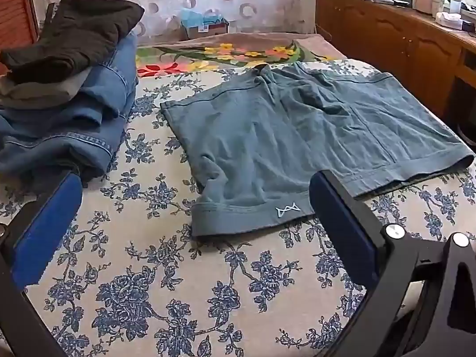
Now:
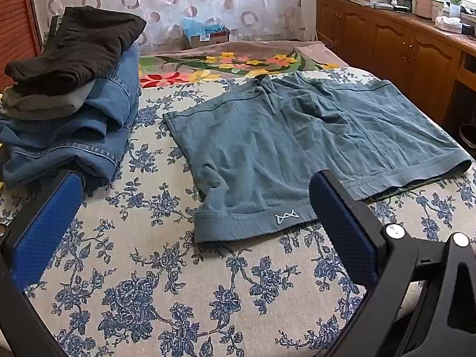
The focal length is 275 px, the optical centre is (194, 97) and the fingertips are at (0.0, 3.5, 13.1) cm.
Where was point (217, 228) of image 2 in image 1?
[216, 222]
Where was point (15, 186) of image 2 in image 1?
[9, 177]
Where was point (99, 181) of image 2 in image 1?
[94, 172]
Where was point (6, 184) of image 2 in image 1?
out of view
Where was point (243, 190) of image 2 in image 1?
[242, 182]
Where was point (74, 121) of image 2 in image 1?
[69, 110]
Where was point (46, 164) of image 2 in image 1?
[40, 154]
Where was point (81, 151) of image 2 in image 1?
[75, 140]
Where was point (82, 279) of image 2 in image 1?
[76, 273]
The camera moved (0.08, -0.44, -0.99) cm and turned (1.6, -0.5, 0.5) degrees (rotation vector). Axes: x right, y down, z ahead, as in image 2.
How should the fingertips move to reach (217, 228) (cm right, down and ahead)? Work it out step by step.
In image 1: (216, 222)
Lens distortion: too large to triangulate
Estimated depth: about 22.8 cm
Right of the camera: about 2.1 cm
Down from the camera: about 11.9 cm
From the fingertips = (right, down, depth) - fingertips = (2.1, 11.9, 22.8) - (0.0, 3.5, 13.1) = (2.1, 8.4, 9.7) cm
Between the fingers? no
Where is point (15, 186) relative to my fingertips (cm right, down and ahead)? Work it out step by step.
In image 1: (9, 177)
Lens distortion: too large to triangulate
Estimated depth: about 26.4 cm
Right of the camera: about -21.3 cm
Down from the camera: about 10.6 cm
From the fingertips = (right, down, depth) - fingertips = (-21.3, 10.6, 26.4) - (0.0, 3.5, 13.1) = (-21.3, 7.1, 13.3) cm
Between the fingers? no
